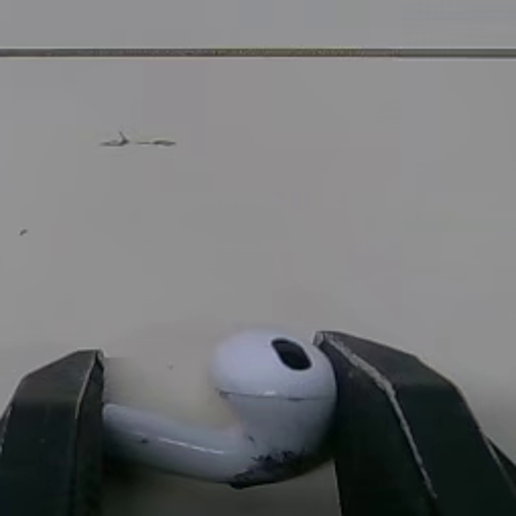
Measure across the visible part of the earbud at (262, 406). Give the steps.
Real size ~ 2.4 cm
Edge pixels: (146, 465), (331, 372)
Size in the image = sqrt((331 - 146)**2 + (465 - 372)**2) = 207 px
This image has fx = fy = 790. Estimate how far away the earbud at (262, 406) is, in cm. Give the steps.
Distance from the camera = focal length * real size / size in the image = 790 * 2.4 / 207 = 9.2 cm
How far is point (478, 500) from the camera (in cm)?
6.5
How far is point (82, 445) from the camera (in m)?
0.074
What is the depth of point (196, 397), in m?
0.102
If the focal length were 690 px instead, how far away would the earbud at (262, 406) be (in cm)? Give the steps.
Distance from the camera = focal length * real size / size in the image = 690 * 2.4 / 207 = 8.0 cm
